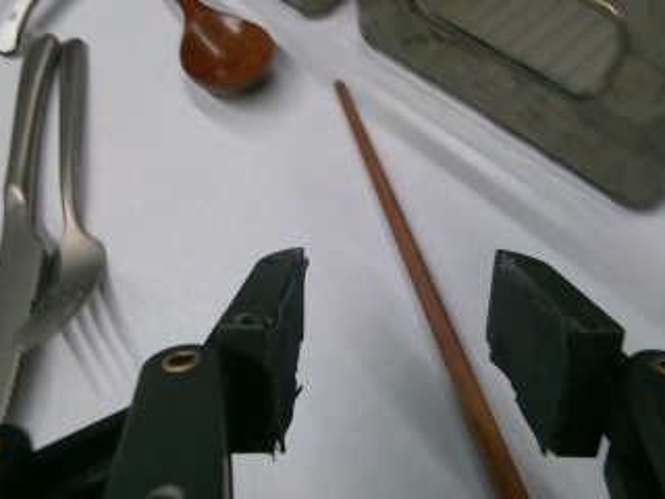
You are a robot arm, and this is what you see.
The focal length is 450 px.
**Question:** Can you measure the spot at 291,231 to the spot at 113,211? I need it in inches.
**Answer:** 3.1 inches.

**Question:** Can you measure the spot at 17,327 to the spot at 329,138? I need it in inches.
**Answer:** 5.3 inches.

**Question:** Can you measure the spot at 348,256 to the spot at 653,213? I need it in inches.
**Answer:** 4.3 inches.

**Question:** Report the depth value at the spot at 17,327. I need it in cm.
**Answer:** 16.0 centimetres.

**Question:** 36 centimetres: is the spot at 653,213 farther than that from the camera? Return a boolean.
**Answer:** False

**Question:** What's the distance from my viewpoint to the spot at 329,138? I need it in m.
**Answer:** 0.190 metres.

